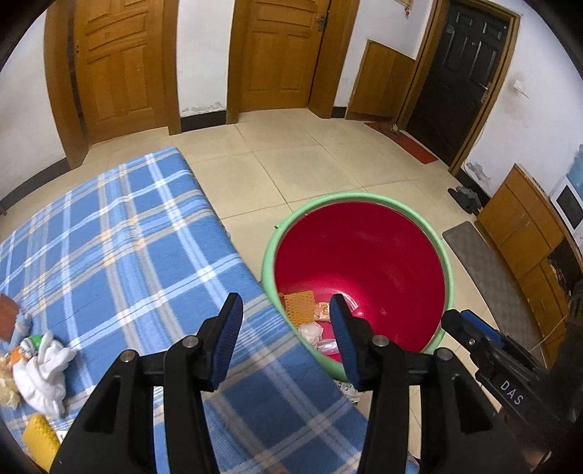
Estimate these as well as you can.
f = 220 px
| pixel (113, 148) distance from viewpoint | 1218 mm |
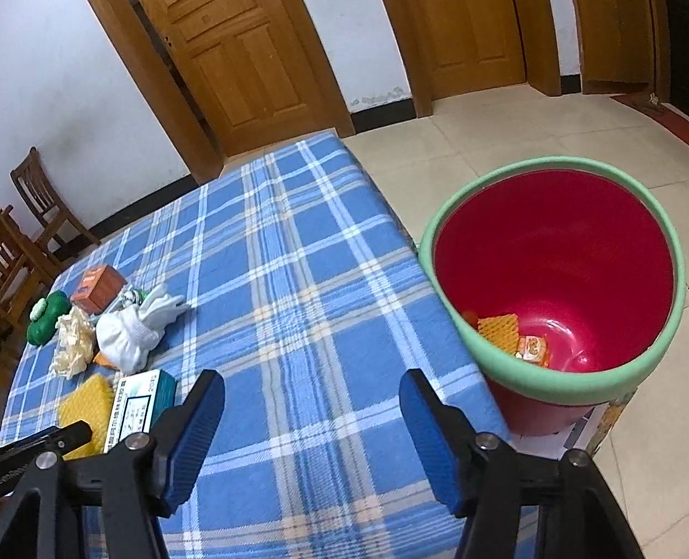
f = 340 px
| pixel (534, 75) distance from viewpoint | 1600 mm |
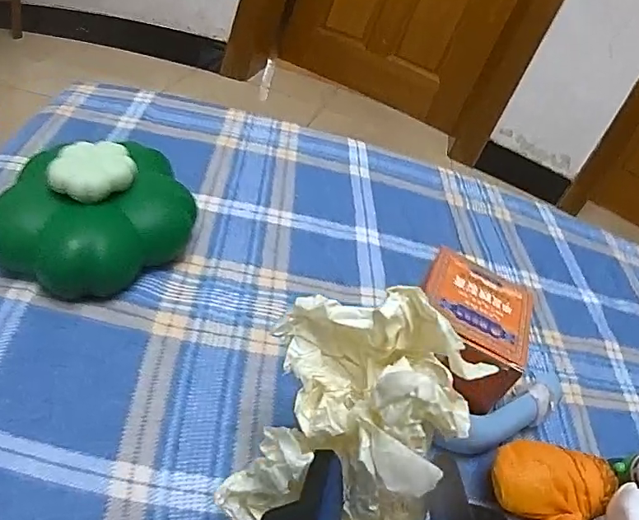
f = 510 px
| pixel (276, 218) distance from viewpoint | 262 mm |
